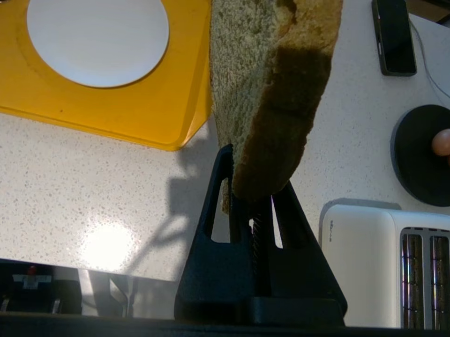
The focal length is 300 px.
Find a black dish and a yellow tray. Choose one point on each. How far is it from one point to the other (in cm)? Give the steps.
Black dish: at (412, 169), depth ≈ 52.7 cm
Yellow tray: at (56, 107), depth ≈ 43.6 cm
Difference in the image plane ≈ 58.7 cm
Depth difference = 52.7 - 43.6 = 9.1 cm
Total distance = √(difference in the image plane² + depth difference²) = √(58.7² + 9.1²) = 59.4 cm
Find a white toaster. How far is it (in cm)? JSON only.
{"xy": [389, 262], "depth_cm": 36.6}
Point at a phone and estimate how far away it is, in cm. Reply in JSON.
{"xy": [393, 37], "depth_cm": 56.3}
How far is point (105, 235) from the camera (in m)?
0.435
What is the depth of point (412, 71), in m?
0.565
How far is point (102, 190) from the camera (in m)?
0.440
